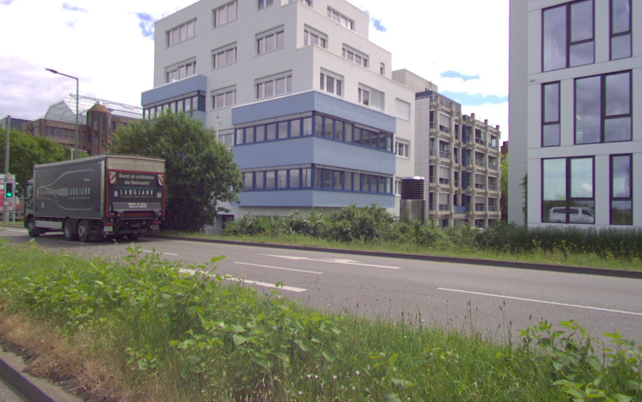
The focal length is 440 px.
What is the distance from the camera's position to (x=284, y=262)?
11.7 metres

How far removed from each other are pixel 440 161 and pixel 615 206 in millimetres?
39788

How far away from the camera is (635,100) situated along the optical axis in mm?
18842

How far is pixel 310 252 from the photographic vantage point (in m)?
14.2

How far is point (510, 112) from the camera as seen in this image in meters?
27.7

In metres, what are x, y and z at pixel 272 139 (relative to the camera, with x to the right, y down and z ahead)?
(-4.45, -5.42, 40.02)

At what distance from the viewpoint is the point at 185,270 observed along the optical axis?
1013 centimetres

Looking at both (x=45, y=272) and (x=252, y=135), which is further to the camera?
(x=252, y=135)

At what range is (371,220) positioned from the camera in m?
21.2

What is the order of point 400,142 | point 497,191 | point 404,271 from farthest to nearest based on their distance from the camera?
point 497,191, point 400,142, point 404,271

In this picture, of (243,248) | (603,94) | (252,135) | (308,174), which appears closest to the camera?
(243,248)

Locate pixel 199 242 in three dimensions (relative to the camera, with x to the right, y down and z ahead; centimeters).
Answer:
(-505, 168, 1817)

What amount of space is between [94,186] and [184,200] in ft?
14.1

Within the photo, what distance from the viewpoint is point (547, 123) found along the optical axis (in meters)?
21.1

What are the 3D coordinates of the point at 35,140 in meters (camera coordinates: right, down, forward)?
(-47.29, -9.67, 71.55)

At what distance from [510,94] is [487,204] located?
48.8 m

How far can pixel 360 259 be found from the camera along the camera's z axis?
1219 centimetres

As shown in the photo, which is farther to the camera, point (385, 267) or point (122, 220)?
point (122, 220)

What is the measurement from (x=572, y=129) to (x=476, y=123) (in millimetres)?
53045

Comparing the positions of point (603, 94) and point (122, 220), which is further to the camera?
point (603, 94)

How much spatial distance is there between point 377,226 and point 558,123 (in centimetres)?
964

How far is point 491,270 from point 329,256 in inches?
179

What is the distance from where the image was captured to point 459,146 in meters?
67.7
